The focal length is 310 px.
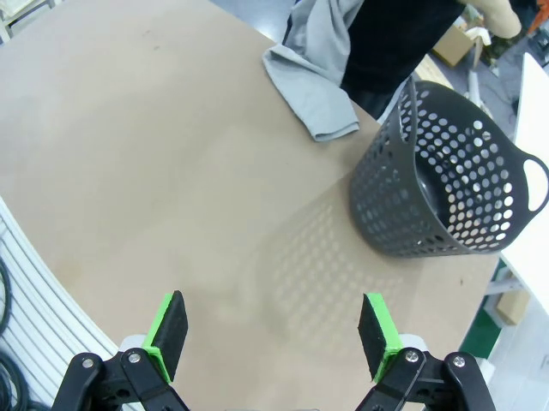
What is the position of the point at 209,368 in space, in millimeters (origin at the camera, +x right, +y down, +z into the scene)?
(-92, 219, 391)

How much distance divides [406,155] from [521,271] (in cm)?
61.0

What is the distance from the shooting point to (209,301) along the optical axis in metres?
0.418

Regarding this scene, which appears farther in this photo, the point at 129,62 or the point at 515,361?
the point at 515,361

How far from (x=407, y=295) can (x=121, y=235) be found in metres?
0.469

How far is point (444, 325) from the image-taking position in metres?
0.486

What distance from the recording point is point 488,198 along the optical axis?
1.391 ft

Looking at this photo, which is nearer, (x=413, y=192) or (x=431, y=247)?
(x=413, y=192)

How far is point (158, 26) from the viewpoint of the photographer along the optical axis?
0.539 meters

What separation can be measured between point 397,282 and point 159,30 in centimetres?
67.2

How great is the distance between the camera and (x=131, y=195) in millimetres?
435

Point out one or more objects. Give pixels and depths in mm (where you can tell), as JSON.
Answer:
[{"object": "black mesh basket", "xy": [446, 193]}, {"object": "training pants", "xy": [310, 90], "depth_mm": 556}]

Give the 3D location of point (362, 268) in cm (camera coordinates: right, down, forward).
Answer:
(14.0, 9.0, 48.2)

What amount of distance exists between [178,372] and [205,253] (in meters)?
0.179

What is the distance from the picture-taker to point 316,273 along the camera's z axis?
0.462 meters

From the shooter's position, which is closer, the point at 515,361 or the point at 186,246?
the point at 186,246

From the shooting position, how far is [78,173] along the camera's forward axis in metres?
0.425

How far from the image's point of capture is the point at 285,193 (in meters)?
0.489
